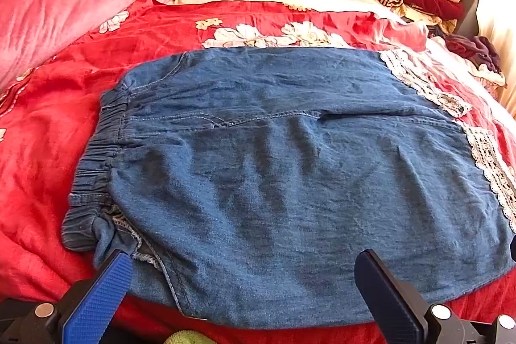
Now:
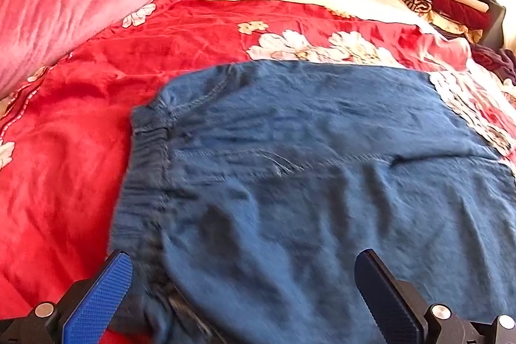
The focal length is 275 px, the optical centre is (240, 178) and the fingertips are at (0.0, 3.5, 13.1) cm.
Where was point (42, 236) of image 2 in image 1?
[25, 194]
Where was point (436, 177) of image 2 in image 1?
[370, 130]
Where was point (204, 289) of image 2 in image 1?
[139, 207]
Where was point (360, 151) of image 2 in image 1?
[287, 108]
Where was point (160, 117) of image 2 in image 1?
[122, 96]
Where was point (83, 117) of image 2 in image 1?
[63, 104]
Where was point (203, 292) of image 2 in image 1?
[137, 208]
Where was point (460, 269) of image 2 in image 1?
[397, 208]
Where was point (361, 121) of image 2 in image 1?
[297, 89]
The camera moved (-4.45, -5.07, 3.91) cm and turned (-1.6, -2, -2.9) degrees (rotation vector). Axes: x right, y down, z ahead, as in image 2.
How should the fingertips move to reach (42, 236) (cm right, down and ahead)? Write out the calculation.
Same point in image 1: (25, 194)
Lens distortion: too large to triangulate
Depth by eye ≈ 17.7 cm
Right of the camera ≈ -16.2 cm
Down from the camera ≈ 4.7 cm
Offset = (right, down, depth) - fingertips = (-16.2, 4.7, 17.7) - (0.0, 3.5, 13.1) = (-16.2, 1.2, 4.6) cm
Is that point where the fingertips would close? no
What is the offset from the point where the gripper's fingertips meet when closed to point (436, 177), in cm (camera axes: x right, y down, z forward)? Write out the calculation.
Same point in image 1: (370, 130)
Lens distortion: too large to triangulate
Depth by eye ≈ 21.9 cm
Right of the camera ≈ 19.2 cm
Down from the camera ≈ 0.0 cm
Offset = (right, down, depth) - fingertips = (19.2, 0.0, 21.9) - (0.0, 3.5, 13.1) = (19.2, -3.5, 8.8) cm
Is that point where the fingertips would close? no
